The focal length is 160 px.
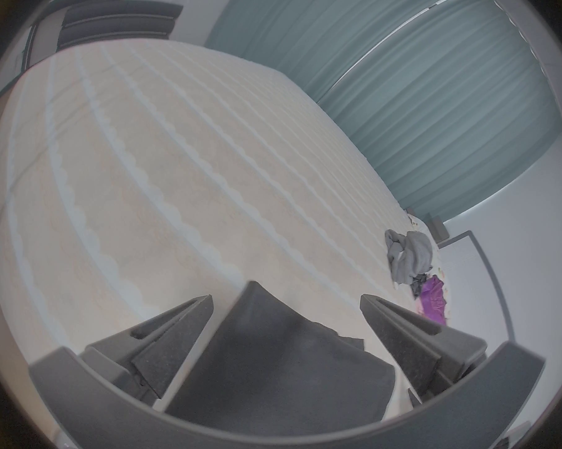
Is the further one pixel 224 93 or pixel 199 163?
pixel 224 93

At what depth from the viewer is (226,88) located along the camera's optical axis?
321 mm

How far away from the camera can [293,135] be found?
0.395 meters

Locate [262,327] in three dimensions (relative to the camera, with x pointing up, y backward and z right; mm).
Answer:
(-97, -136, -18)

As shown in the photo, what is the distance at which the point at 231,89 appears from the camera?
0.331 meters

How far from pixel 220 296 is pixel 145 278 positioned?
6.8cm

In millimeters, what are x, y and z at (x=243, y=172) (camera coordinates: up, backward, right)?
(76, -228, -56)

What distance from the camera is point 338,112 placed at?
116.3cm

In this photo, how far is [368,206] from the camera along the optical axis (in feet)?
1.650

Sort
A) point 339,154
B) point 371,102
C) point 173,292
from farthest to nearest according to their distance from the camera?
point 371,102 > point 339,154 > point 173,292

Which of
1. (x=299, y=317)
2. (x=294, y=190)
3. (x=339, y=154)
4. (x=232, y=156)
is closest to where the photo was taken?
(x=299, y=317)

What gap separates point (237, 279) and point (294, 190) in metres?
0.185

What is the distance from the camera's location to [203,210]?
16.7 cm

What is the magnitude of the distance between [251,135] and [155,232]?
0.805 feet

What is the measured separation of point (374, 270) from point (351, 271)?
0.347 feet

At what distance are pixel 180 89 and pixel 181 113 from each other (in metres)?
0.091

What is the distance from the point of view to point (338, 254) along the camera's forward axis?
27.6 cm

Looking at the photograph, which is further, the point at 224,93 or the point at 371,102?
the point at 371,102

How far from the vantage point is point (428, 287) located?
1.416ft

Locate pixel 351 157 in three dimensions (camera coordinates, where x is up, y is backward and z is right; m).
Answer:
(0.329, -0.710, 0.343)

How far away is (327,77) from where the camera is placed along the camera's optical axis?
3.328 ft

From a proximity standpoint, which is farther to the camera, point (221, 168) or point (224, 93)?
point (224, 93)

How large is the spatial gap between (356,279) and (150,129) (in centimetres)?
41.0
